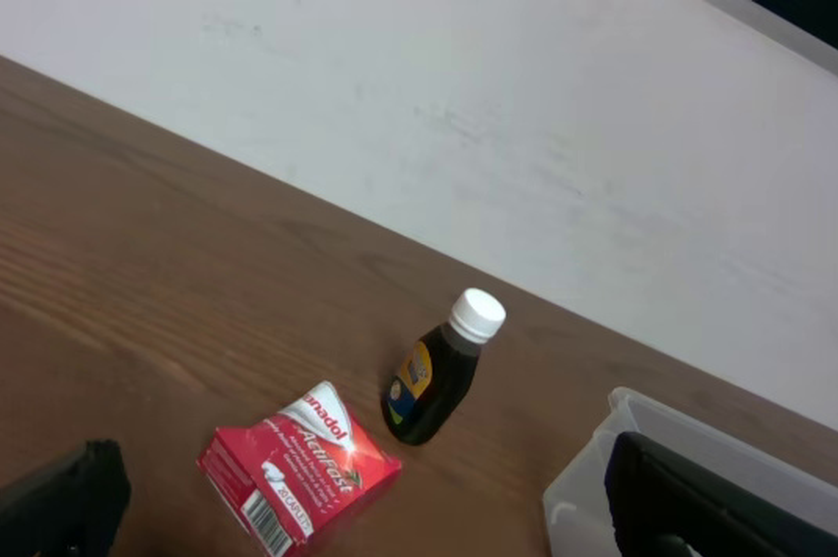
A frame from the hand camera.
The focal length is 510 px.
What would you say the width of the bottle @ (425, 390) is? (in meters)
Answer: 0.042
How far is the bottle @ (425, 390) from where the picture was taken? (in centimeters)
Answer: 32.6
